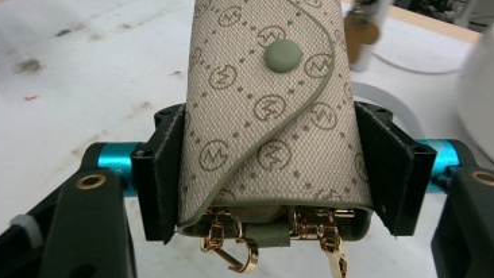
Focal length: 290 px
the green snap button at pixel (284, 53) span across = 1 cm.
